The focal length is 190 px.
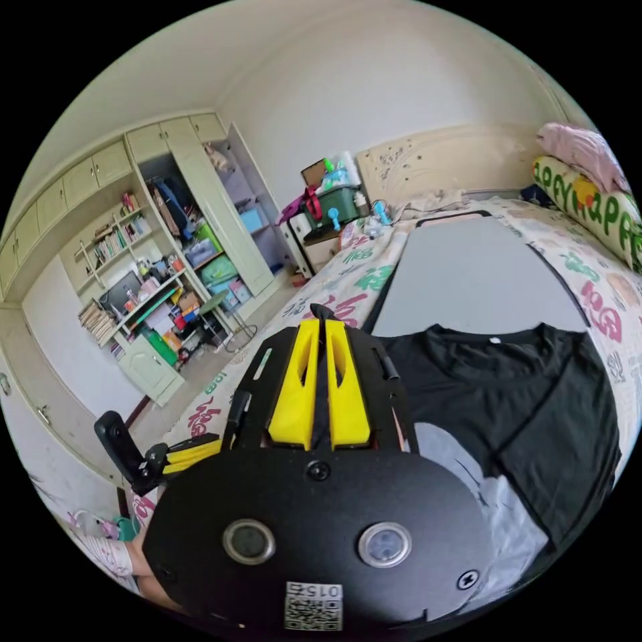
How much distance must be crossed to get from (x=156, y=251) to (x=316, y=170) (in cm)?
279.3

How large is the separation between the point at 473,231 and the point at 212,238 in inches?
122.63

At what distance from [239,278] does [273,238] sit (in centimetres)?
113.4

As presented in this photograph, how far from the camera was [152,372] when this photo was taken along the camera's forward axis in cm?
200.1

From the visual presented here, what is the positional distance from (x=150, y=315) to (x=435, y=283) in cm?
329.1

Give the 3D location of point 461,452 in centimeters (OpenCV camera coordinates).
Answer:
(22.2, 19.5, 19.7)

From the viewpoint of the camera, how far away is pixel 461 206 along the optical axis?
44.91 inches

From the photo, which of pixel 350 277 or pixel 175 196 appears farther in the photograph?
pixel 175 196

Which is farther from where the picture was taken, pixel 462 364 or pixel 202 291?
pixel 202 291

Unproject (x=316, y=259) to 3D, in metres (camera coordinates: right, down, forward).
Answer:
(0.005, -0.816, 2.289)

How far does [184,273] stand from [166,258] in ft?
1.73

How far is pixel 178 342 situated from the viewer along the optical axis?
8.286 ft

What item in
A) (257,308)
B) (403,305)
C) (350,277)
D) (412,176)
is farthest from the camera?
(257,308)

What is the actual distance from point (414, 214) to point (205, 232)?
2.81m

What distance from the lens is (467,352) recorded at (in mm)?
323

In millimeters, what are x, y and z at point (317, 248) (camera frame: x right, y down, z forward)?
(21, -909, 2140)

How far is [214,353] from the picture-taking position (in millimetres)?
2589

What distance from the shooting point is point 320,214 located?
211.2cm

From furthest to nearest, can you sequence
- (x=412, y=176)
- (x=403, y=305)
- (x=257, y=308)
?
1. (x=257, y=308)
2. (x=412, y=176)
3. (x=403, y=305)

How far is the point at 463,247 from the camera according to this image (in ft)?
2.13

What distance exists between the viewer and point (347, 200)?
1896mm

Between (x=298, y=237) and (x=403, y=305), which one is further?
(x=298, y=237)

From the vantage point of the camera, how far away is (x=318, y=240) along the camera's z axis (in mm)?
2079
